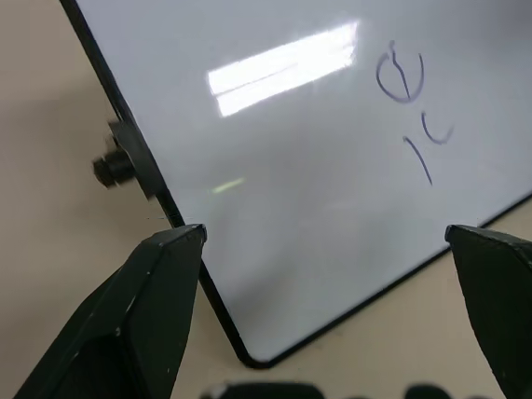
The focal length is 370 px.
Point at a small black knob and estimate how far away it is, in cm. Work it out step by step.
Pixel: (112, 166)
Edge pixels: (98, 179), (129, 159)
Span in the image = sqrt((129 - 98)**2 + (179 - 159)**2) = 37 px
Physical span ~ 1.4 cm
Depth = focal length * physical span / span in the image = 370 * 1.4 / 37 = 14.0 cm
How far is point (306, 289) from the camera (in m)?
0.174
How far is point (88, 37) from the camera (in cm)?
13.6
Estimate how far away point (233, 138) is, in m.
0.158
